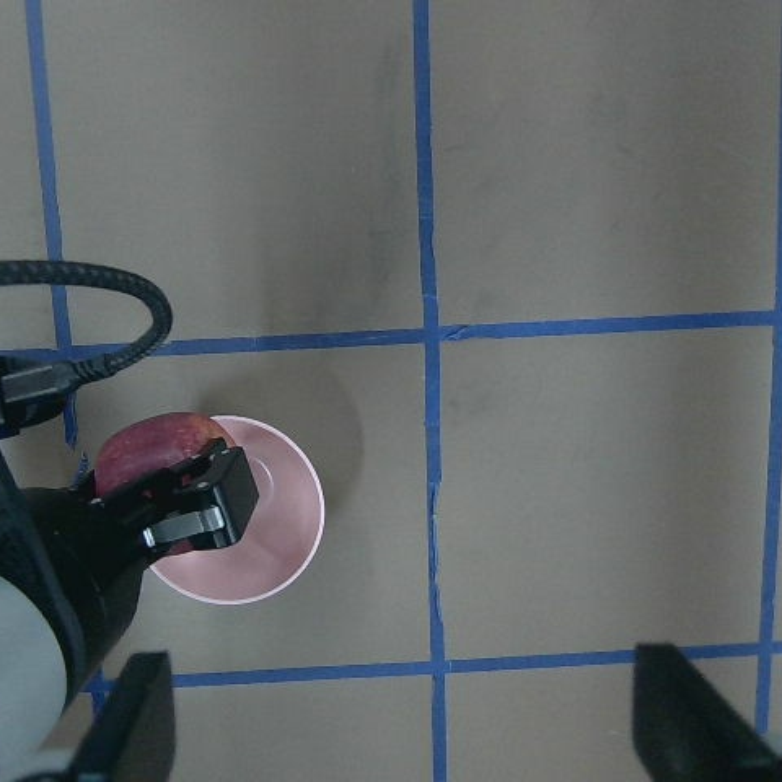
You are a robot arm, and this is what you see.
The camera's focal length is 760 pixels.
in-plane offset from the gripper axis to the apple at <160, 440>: 9.2 cm to the left, 1.7 cm up
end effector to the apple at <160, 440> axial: 17.5 cm
